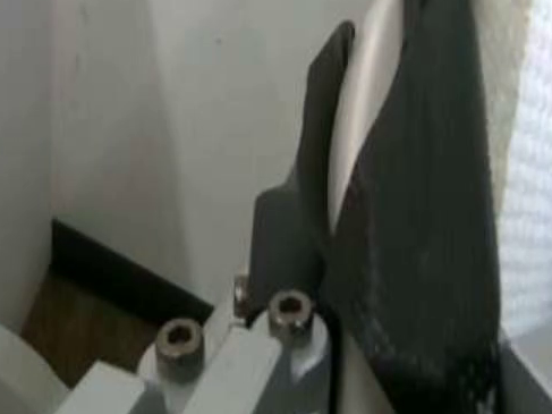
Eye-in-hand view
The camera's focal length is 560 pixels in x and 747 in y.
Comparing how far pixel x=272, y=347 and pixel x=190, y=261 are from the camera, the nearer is pixel x=272, y=347.
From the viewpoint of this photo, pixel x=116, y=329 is 48.9 cm away.
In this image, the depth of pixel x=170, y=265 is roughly 45.0 cm.
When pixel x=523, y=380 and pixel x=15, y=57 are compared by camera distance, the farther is pixel x=15, y=57.
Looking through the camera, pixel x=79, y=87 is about 34.8 cm away.
